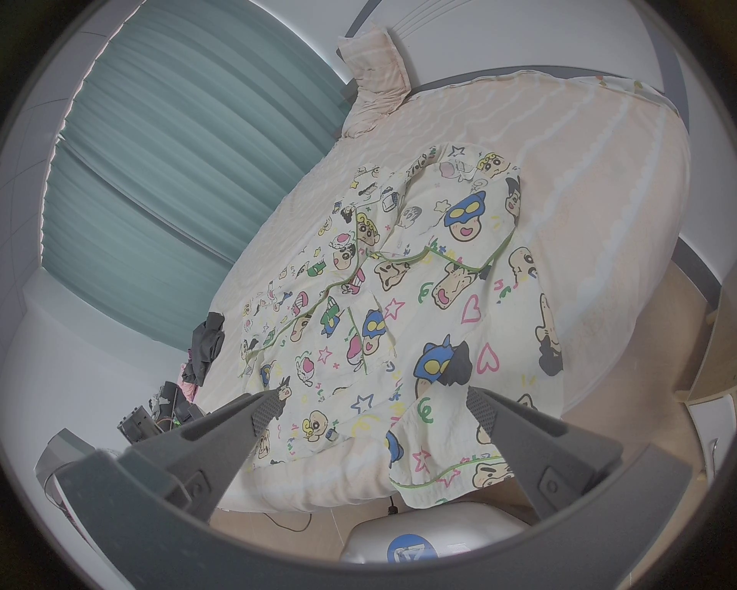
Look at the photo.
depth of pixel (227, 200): 1258 millimetres.
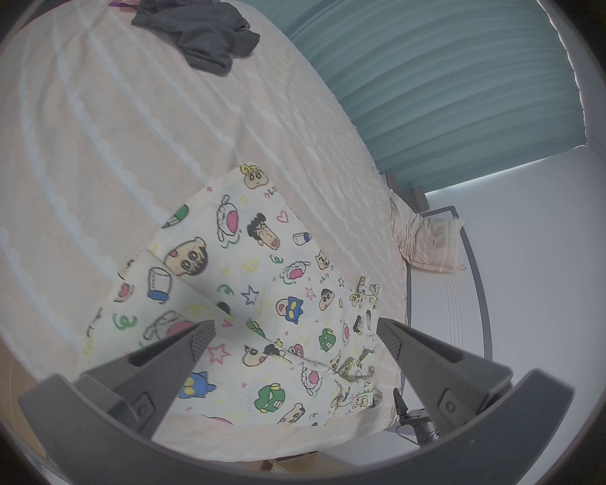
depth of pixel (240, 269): 211 millimetres.
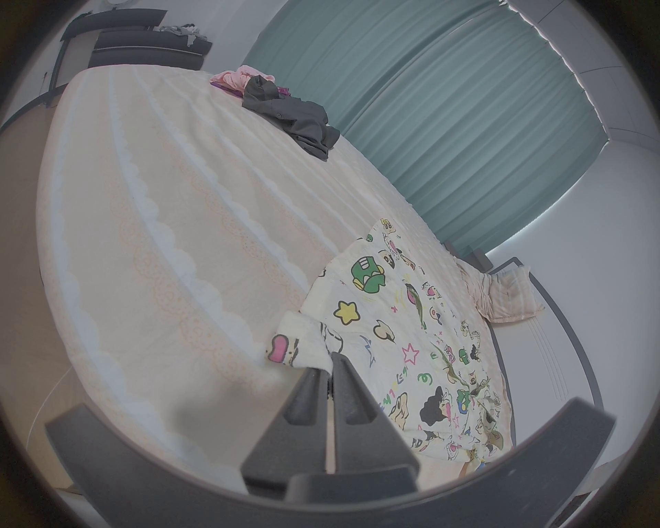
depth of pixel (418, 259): 463 millimetres.
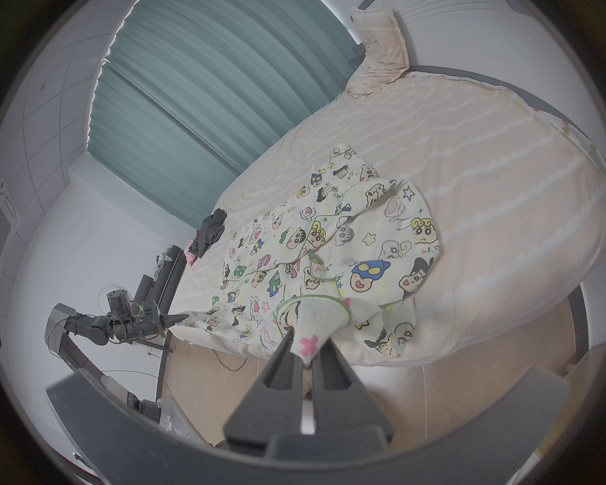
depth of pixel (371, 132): 402 millimetres.
